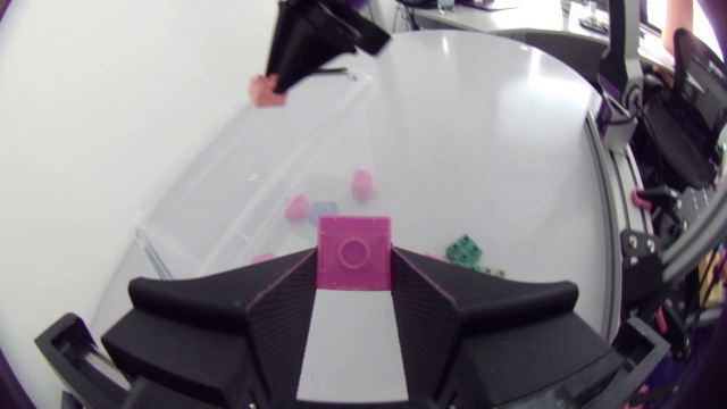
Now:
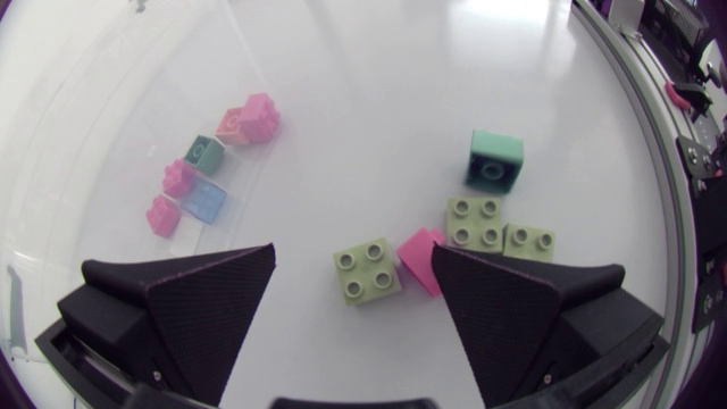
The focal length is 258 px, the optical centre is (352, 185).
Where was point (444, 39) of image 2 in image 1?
[482, 152]
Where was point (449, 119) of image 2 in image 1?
[472, 209]
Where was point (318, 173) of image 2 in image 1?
[395, 227]
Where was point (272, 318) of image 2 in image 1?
[355, 301]
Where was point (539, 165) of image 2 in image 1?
[516, 242]
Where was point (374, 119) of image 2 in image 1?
[430, 202]
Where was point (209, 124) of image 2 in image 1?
[315, 174]
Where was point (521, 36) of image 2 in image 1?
[534, 154]
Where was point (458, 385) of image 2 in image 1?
hidden
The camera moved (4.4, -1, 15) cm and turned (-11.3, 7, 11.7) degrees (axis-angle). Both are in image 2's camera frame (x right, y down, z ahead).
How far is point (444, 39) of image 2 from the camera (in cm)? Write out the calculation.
In image 1: (482, 152)
Lens distortion: too large to triangulate
Depth ≈ 22.5 cm
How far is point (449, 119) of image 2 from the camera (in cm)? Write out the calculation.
In image 1: (472, 209)
Lens distortion: too large to triangulate
Depth ≈ 18.1 cm
